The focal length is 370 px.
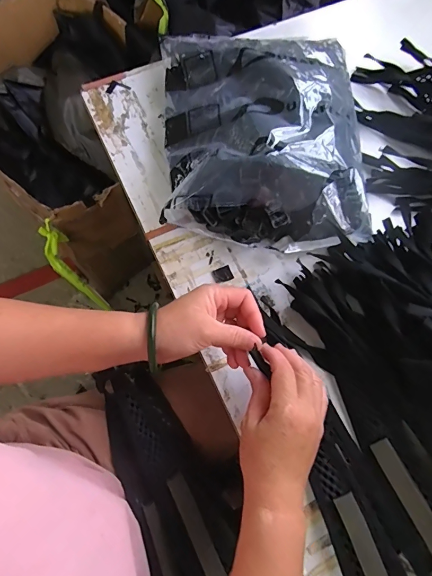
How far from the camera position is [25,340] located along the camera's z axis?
32.2 centimetres

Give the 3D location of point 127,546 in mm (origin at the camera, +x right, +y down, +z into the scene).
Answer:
(-80, 232, 334)

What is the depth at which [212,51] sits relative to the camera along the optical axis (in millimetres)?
518

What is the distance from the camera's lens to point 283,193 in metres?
0.468

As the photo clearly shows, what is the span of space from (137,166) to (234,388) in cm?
32.7

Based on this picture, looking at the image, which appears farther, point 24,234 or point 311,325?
point 24,234

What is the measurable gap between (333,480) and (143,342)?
9.78 inches

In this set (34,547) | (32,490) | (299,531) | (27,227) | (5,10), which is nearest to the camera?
(34,547)

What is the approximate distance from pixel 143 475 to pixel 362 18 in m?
0.749

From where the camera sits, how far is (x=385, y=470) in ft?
1.293

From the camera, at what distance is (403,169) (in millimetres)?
507

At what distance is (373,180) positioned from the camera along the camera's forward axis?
508 millimetres

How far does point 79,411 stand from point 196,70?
482 mm

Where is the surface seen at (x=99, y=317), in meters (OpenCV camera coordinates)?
(-0.108, 0.027, 0.346)

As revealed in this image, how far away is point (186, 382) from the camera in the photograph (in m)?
0.508

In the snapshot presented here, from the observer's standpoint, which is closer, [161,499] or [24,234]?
[161,499]

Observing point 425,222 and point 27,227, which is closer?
point 425,222

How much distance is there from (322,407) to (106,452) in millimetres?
265

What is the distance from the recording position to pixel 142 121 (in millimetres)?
542

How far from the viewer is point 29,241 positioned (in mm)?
1372

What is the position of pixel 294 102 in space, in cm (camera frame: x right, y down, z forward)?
(9.7, -22.9, 46.1)

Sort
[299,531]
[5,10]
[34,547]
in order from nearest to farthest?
[34,547], [299,531], [5,10]

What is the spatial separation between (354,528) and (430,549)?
0.078 metres
